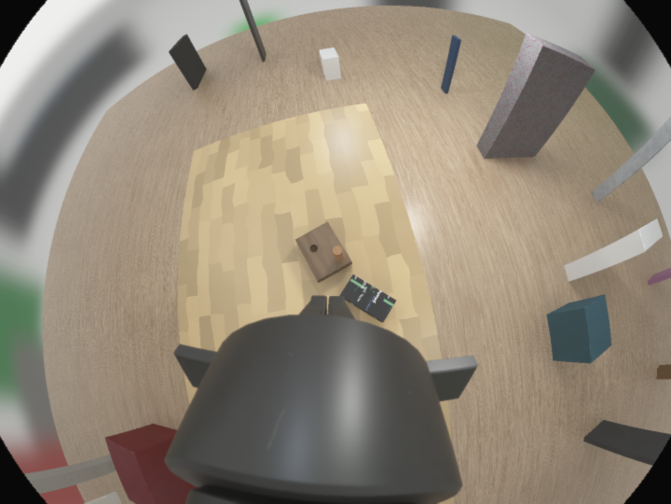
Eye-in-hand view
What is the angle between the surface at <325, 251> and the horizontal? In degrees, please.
about 0°
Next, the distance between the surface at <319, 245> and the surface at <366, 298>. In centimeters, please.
about 14cm
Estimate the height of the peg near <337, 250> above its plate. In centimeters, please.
about 5cm
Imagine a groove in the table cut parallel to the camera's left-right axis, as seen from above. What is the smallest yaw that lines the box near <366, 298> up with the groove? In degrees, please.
about 33°
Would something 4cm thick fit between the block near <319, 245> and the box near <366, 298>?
no
